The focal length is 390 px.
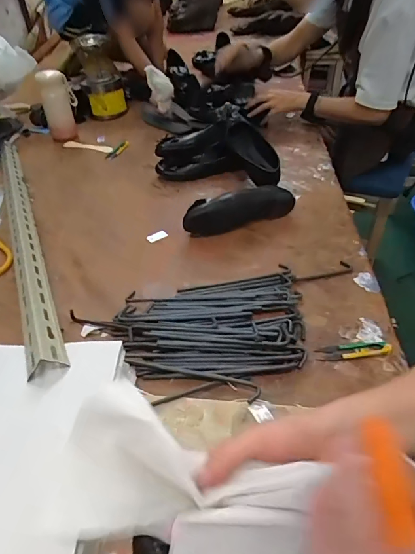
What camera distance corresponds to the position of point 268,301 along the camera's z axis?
2.039 feet

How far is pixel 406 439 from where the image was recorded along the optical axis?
1.034ft

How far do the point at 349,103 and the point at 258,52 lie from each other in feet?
0.923

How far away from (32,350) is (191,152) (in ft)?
2.102

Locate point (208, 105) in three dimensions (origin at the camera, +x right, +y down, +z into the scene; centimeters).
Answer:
(0.3, -49.4, 113.5)

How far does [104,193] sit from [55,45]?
1.290 meters

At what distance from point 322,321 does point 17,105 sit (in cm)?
127.6

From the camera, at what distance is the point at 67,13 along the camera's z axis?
4.202ft

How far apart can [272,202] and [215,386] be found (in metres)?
0.411

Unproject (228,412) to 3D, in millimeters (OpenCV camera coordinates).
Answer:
(25, 166, 484)

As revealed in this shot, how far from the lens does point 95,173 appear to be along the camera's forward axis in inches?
38.60

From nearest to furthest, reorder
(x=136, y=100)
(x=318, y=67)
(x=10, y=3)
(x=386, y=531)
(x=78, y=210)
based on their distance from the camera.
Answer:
(x=386, y=531) → (x=78, y=210) → (x=136, y=100) → (x=10, y=3) → (x=318, y=67)

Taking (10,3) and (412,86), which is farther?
(10,3)

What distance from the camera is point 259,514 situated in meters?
0.250

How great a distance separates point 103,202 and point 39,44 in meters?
1.331

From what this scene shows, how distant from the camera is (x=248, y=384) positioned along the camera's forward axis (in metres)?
0.520

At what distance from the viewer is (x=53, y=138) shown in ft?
3.705

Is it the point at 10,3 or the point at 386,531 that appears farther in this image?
the point at 10,3

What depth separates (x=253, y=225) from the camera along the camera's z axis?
791 mm

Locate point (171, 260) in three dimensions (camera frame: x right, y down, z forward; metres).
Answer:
(-0.068, -0.030, 0.733)

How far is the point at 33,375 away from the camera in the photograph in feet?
1.476

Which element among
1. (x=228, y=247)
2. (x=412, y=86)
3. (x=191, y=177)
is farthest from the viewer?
(x=412, y=86)

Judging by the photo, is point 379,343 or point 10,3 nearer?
point 379,343
